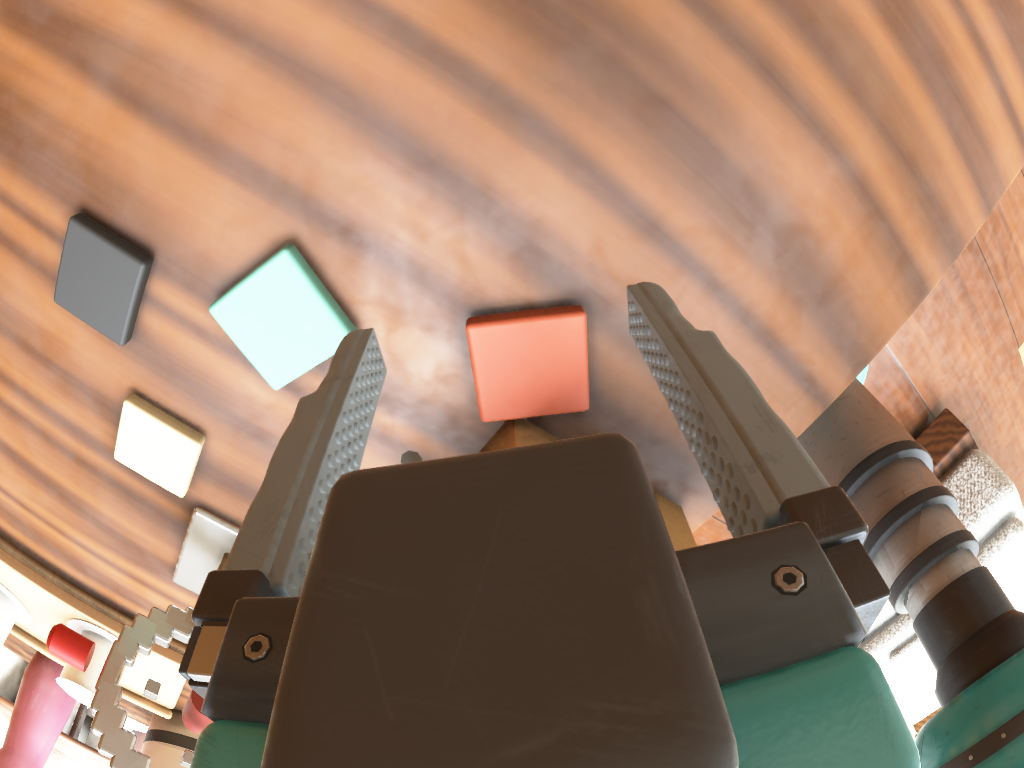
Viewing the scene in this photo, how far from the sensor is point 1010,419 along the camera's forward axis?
1.372 m

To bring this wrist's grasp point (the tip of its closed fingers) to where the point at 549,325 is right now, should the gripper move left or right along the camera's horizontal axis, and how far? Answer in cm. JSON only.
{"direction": "right", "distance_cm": 2.2}

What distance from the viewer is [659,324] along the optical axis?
13.6cm

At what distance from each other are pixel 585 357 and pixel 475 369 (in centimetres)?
5.8

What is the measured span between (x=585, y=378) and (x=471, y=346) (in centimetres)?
6.4

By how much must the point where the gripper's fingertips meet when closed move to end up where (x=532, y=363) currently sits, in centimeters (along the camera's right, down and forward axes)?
(1.4, 0.7, 11.0)

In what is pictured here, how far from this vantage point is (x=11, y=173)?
0.201 m

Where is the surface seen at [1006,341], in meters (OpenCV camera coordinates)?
(1.609, -0.138, 1.187)

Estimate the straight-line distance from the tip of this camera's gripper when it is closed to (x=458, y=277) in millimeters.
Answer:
105

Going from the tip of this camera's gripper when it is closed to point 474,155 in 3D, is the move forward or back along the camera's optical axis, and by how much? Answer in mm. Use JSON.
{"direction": "forward", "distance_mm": 63}

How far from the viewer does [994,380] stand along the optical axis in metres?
1.267

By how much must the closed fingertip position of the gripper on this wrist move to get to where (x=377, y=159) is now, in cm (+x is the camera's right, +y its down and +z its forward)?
(-6.0, -8.8, 6.1)

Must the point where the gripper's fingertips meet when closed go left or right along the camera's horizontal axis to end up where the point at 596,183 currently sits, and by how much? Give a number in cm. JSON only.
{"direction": "right", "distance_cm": 4.4}

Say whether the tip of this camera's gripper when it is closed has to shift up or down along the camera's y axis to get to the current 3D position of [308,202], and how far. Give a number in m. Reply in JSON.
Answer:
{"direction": "up", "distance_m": 0.071}

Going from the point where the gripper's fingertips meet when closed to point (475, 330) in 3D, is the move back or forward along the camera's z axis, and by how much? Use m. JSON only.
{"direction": "forward", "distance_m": 0.098}

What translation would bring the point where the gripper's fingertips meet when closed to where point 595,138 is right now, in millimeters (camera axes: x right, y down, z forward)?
(42, -98, 61)

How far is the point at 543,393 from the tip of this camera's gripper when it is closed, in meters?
0.124

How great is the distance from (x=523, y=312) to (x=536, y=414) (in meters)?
0.060

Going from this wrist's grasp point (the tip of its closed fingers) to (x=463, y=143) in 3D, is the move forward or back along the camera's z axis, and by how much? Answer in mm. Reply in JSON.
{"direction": "forward", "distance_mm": 60}

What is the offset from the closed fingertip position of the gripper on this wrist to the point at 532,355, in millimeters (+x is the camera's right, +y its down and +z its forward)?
(14, 3, 107)
